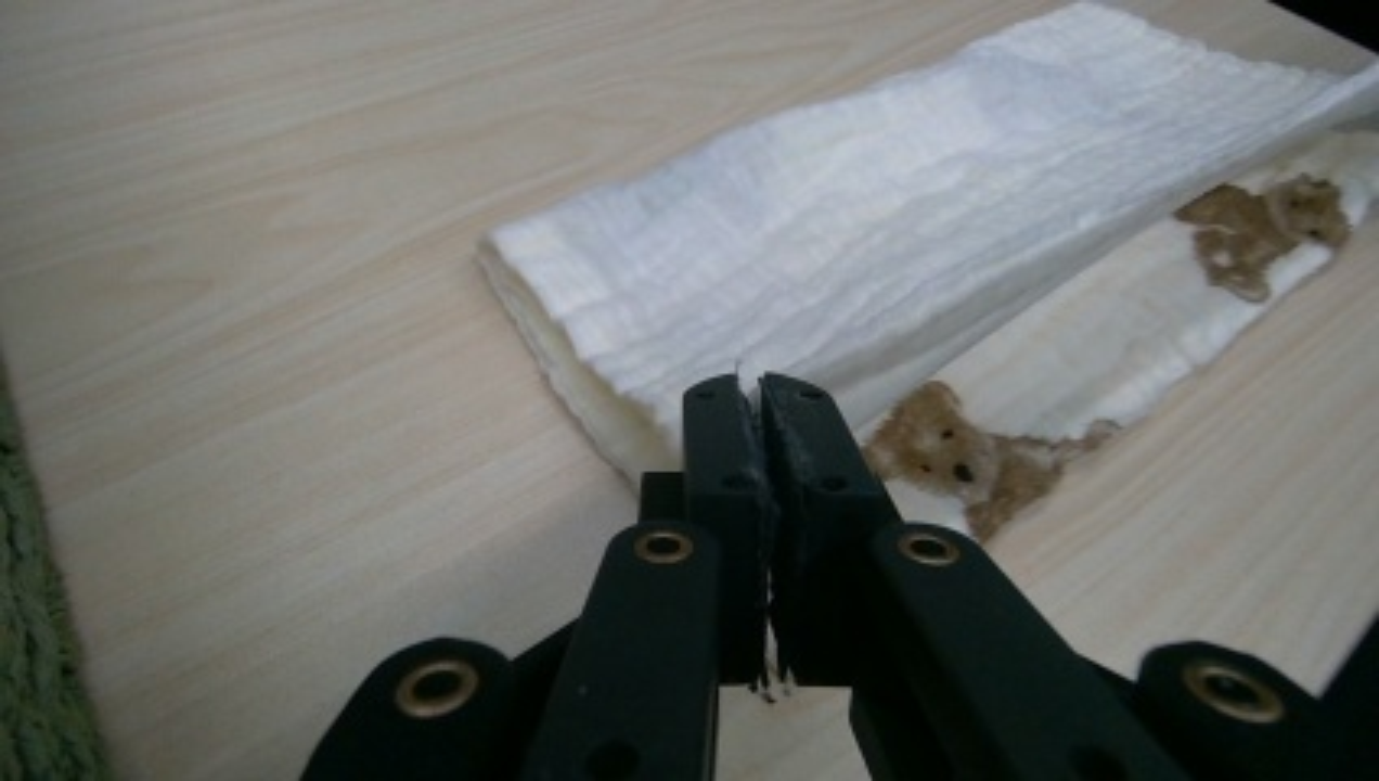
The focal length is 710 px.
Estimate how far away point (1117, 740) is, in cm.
5.0
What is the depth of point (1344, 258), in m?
0.233
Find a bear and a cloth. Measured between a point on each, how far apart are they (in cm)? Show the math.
Bear: at (996, 470), depth ≈ 17.4 cm
Cloth: at (830, 248), depth ≈ 20.6 cm
Difference across the image ≈ 7.0 cm
Depth difference = 20.6 - 17.4 = 3.2 cm
Total distance = sqrt(difference across the image^2 + depth difference^2) = sqrt(7.0^2 + 3.2^2) = 7.7 cm
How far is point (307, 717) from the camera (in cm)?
13.3
